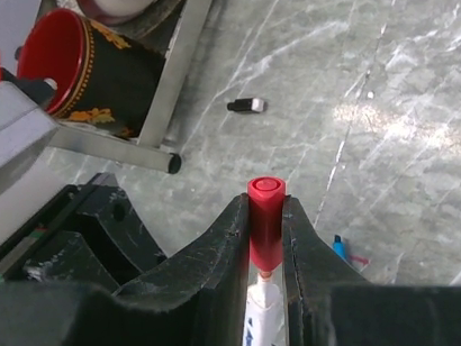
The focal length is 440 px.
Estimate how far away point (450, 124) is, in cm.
31.7
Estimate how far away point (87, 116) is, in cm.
40.9
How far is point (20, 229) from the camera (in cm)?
17.0
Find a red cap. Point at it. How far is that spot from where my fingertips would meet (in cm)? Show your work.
Where the fingertips would meet: at (265, 209), depth ~ 14.9 cm
Red cap: at (267, 190), depth ~ 14.1 cm
Forward = object depth - fingertip depth = 14.1 - 14.9 = -0.8 cm
Right of the fingertips ~ 0.1 cm
Down from the fingertips ~ -0.7 cm
Distance = sqrt(forward**2 + right**2 + down**2) = sqrt((-0.8)**2 + 0.1**2 + (-0.7)**2) = 1.1 cm
